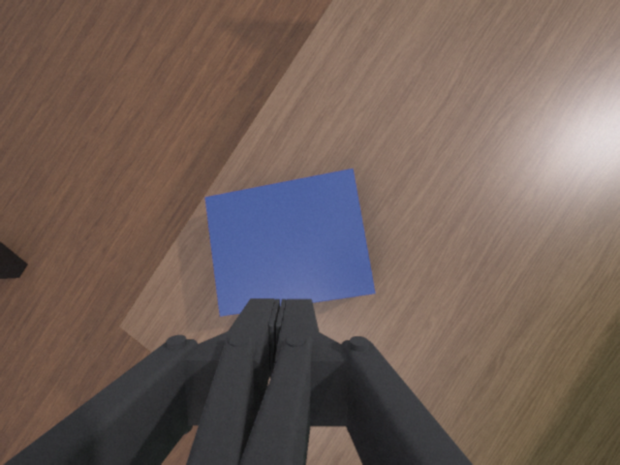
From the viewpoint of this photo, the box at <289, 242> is 416mm away.
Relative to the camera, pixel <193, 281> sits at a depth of 505mm.
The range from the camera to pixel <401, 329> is 456mm.
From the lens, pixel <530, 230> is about 445mm away.
